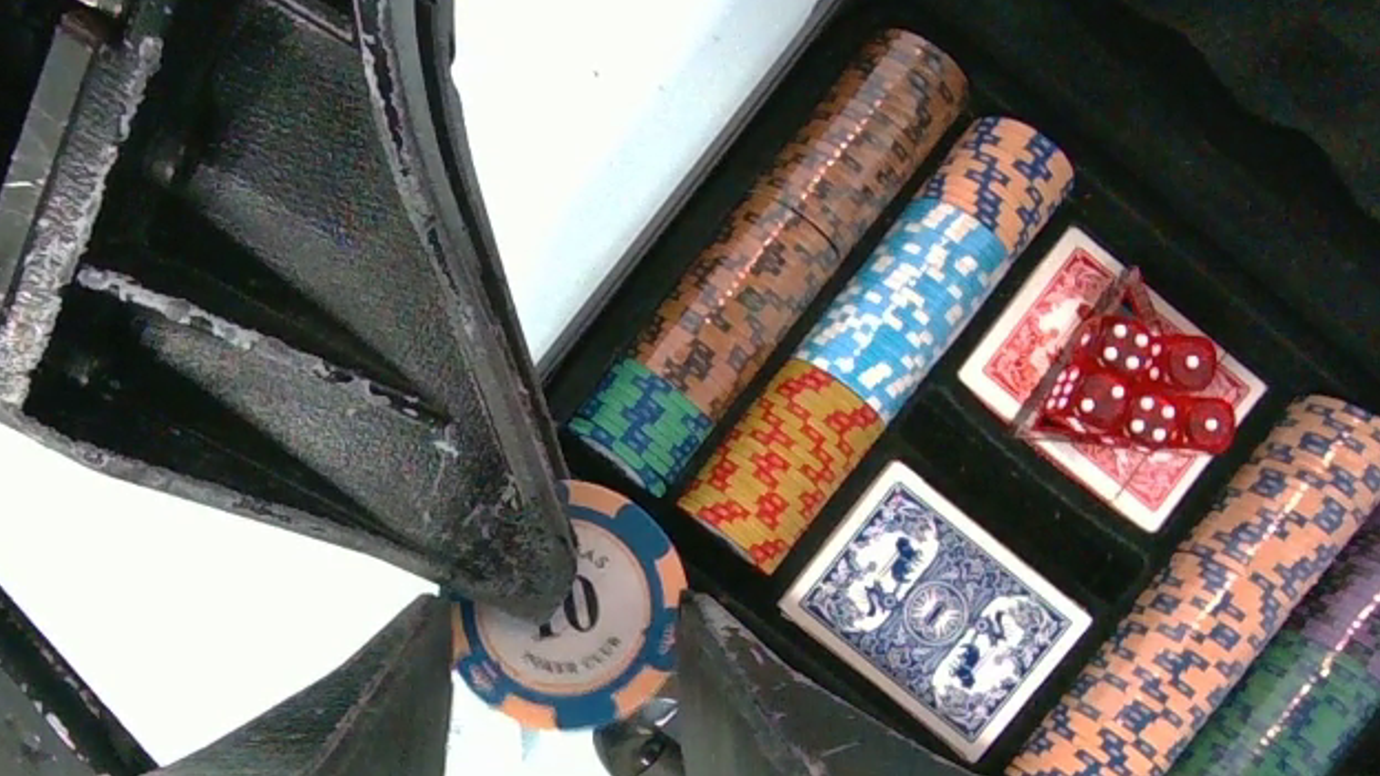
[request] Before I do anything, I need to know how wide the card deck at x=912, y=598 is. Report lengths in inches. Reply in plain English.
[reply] The card deck at x=912, y=598 is approximately 2.5in in width.
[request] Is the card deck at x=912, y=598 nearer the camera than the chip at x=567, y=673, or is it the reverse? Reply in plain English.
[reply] Comparing the card deck at x=912, y=598 and the chip at x=567, y=673, the smaller distance from the camera belongs to the chip.
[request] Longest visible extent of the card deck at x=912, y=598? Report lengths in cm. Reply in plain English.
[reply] The true length of the card deck at x=912, y=598, not its pixel size, is 8.9cm.
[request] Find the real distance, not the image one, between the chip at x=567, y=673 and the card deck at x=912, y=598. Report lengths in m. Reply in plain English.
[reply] From the chip at x=567, y=673 to the card deck at x=912, y=598 it is 0.211m.
